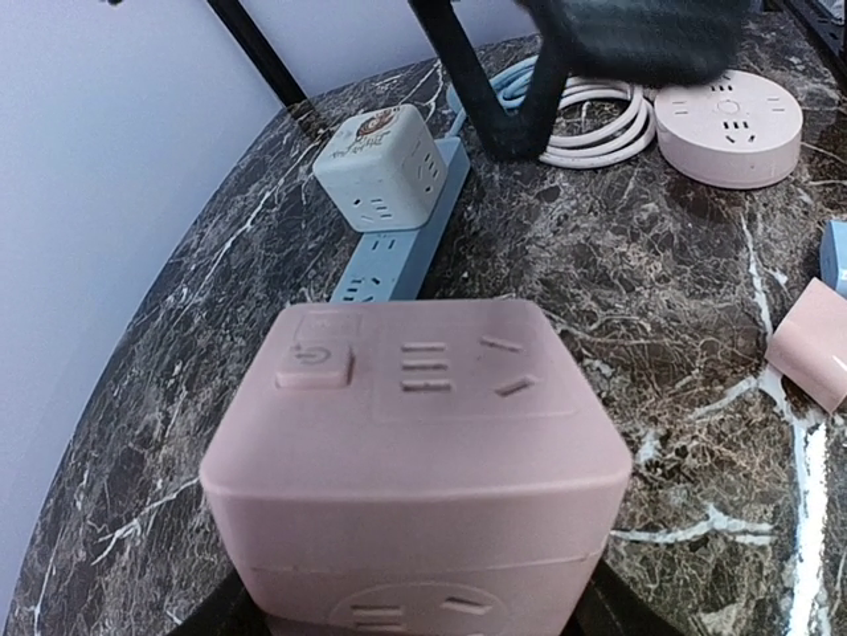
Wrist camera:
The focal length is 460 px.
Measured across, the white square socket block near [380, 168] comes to 71 mm.
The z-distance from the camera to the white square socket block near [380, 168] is 234 mm.
